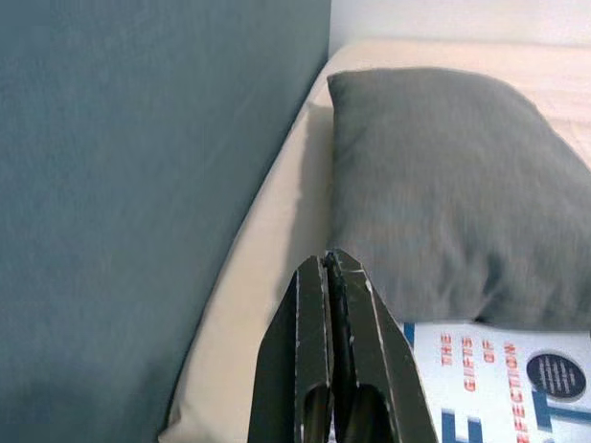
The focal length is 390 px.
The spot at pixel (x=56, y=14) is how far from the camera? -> 6.4 inches
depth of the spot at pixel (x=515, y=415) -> 10.3 inches
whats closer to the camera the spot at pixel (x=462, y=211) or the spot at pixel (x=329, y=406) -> The spot at pixel (x=329, y=406)
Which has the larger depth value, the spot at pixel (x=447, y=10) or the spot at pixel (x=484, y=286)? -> The spot at pixel (x=447, y=10)
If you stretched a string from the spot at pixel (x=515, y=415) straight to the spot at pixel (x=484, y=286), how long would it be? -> 3.5 inches
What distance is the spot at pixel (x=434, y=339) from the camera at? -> 12.1 inches
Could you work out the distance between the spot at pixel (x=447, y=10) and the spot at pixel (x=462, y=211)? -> 27.3 inches
